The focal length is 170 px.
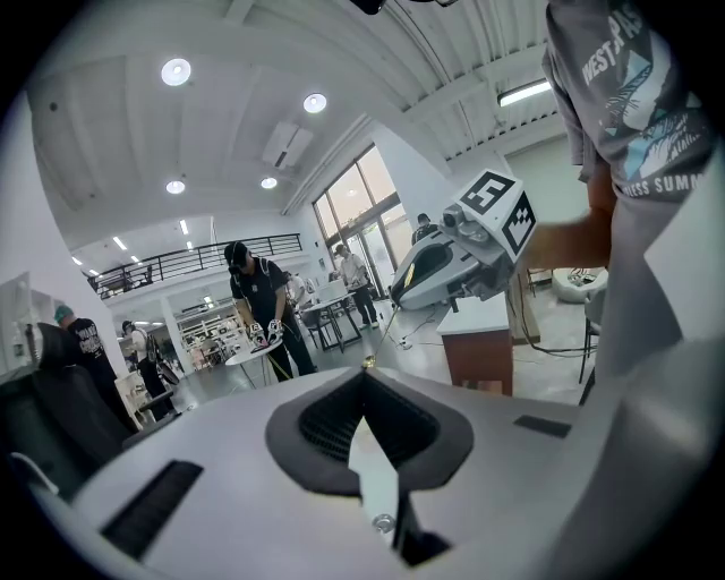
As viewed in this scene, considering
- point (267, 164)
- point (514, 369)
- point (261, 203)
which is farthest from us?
point (261, 203)

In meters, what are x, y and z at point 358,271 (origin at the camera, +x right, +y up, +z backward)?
(-0.087, 0.295, -2.924)

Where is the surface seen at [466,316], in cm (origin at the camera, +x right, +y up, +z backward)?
(66.8, -18.5, -101.0)

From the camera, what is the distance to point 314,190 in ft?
18.326

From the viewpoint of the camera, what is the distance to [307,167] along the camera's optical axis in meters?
4.766

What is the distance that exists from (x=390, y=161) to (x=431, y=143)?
71.57 inches

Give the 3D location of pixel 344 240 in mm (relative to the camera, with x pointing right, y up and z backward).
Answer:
(-635, 1627, -5675)

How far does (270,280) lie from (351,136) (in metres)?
4.541

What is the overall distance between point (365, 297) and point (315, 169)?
4.380 meters

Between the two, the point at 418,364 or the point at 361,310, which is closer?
the point at 418,364

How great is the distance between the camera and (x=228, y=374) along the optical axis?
2.672 metres

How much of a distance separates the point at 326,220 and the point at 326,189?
1117 mm

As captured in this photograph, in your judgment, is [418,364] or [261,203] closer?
[418,364]

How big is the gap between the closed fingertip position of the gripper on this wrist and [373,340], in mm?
2525

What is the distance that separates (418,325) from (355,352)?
1036mm

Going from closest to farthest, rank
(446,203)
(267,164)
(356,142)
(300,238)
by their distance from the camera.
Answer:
(446,203), (356,142), (267,164), (300,238)

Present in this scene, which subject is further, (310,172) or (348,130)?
(310,172)

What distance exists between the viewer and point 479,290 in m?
0.213

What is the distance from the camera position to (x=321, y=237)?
6.226 metres

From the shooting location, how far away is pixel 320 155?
431.2 cm

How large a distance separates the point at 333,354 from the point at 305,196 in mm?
5774

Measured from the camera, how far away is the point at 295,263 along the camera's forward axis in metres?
6.302

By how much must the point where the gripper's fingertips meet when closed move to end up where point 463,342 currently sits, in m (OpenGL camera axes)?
(0.570, -0.261, -0.770)

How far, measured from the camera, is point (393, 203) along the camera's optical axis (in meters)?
4.205

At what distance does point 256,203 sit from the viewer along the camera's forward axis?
542.8 cm

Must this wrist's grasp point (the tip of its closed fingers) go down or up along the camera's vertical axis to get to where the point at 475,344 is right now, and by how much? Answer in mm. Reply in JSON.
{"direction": "down", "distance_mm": 265}

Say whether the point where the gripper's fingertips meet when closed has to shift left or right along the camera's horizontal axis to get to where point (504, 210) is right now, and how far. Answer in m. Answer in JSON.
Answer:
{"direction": "right", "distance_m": 0.135}
